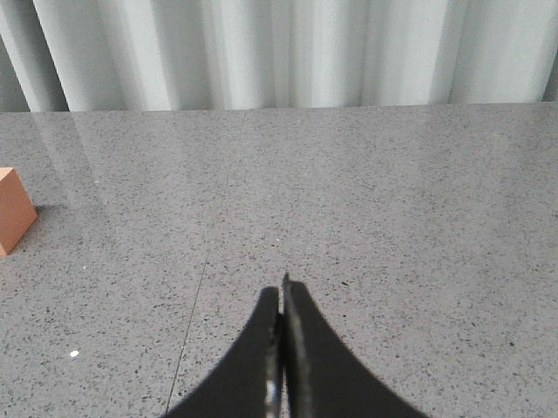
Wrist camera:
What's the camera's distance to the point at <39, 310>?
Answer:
35.2 centimeters
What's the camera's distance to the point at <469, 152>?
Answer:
52.9 centimeters
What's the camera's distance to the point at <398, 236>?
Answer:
40.9 centimeters
